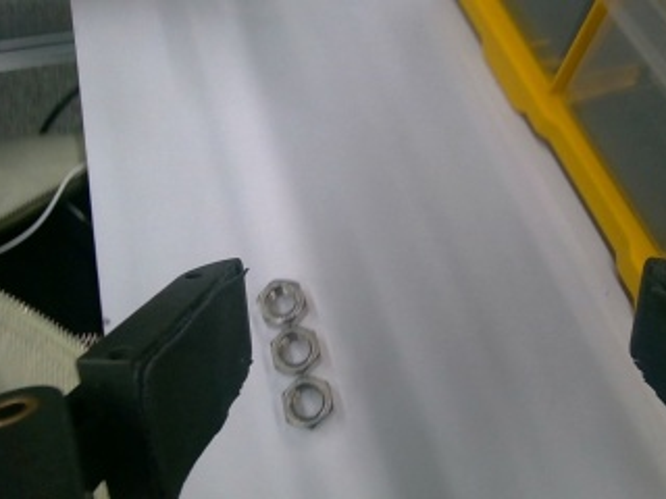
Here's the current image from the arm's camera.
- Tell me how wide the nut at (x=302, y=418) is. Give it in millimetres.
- around 21 mm
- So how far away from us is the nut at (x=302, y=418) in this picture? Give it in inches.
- around 7.9 in
